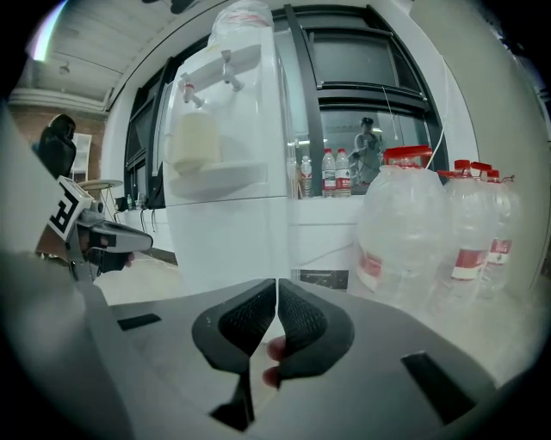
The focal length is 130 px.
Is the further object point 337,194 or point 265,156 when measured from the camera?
point 337,194

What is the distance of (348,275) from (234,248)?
1.566 ft

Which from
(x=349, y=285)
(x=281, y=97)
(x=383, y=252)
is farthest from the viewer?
(x=349, y=285)

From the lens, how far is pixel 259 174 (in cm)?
20.0

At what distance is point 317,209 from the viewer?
1.558ft

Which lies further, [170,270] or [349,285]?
[170,270]

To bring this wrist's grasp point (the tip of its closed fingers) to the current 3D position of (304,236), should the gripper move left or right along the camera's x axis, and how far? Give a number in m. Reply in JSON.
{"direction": "right", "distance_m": 0.120}

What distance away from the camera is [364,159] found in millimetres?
788

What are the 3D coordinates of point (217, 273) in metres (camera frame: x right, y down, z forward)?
(-0.128, 0.128, 0.260)

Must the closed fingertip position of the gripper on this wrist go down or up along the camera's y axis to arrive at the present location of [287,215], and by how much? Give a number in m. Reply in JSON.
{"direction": "up", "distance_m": 0.054}

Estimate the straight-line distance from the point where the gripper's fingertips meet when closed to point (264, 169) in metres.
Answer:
0.157

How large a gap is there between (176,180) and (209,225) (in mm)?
111

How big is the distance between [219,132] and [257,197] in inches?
6.76

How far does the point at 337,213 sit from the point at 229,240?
1.281 ft

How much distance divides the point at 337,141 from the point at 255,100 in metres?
0.818

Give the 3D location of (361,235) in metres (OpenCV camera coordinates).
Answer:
(0.243, 0.057, 0.329)

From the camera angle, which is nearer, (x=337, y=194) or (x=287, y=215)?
(x=287, y=215)

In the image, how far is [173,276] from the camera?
2.009 ft

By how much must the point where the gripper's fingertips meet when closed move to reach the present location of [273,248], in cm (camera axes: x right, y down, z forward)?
(0.4, 0.4, 11.3)

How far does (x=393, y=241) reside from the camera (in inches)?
8.65

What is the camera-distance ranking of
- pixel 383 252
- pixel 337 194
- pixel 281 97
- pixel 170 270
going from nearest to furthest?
pixel 281 97, pixel 383 252, pixel 337 194, pixel 170 270

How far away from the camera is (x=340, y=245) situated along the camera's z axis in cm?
46.4

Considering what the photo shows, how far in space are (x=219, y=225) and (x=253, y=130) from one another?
0.190 metres

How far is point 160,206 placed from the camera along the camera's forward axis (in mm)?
810

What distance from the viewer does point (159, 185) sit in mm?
875

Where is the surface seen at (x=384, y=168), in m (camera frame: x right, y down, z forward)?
(0.268, -0.118, 0.254)

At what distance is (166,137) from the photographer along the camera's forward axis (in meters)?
0.240
